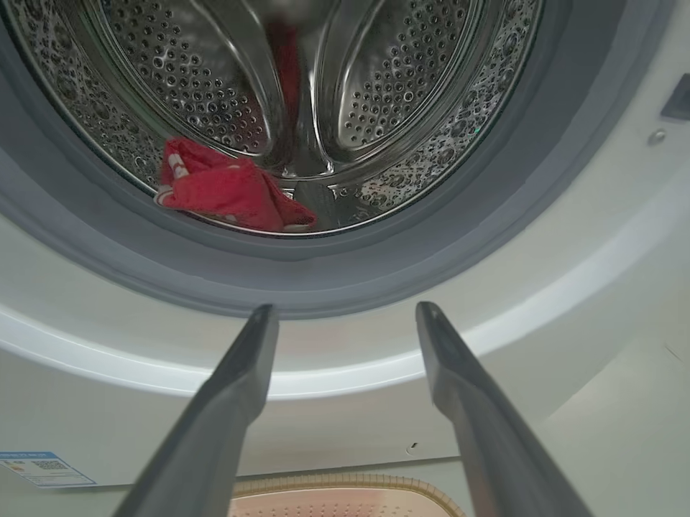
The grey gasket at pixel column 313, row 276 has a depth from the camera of 239 millimeters.
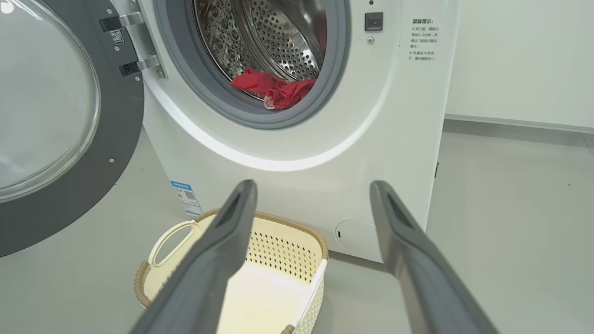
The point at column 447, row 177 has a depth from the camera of 826 millimeters.
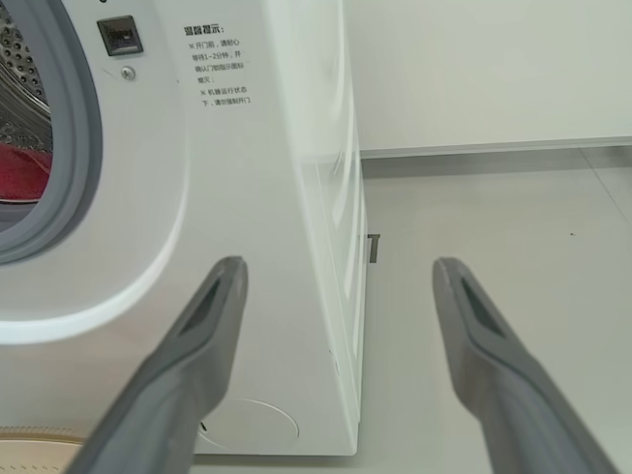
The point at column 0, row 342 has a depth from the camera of 436 millimeters.
